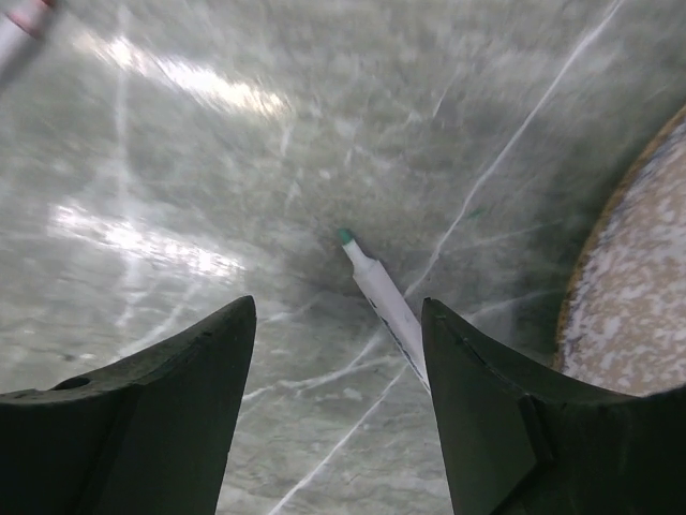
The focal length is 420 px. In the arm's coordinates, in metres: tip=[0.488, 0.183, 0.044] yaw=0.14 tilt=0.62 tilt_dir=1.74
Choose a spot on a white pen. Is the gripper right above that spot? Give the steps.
White pen: pixel (23, 24)
Going straight down, the gripper lands at: (341, 281)
Gap right in the image ≈ -0.112 m
Gap up in the image ≈ 0.099 m
Image right, in the arm's axes = (cos(yaw), sin(yaw)) = (cos(0.14), sin(0.14)) = (0.990, 0.140)
Image up, in the arm's axes = (-sin(yaw), cos(yaw)) = (-0.140, 0.990)
Move = gap right × image right + gap up × image up = -0.112 × (0.990, 0.140) + 0.099 × (-0.140, 0.990) = (-0.125, 0.082) m
Target = tip + move = (0.488, 0.183) + (-0.125, 0.082) = (0.363, 0.265) m
Length of the move = √((-0.125)² + 0.082²) = 0.149 m
Lined up (within 0.02 m)? 0.149 ≥ 0.02, so no
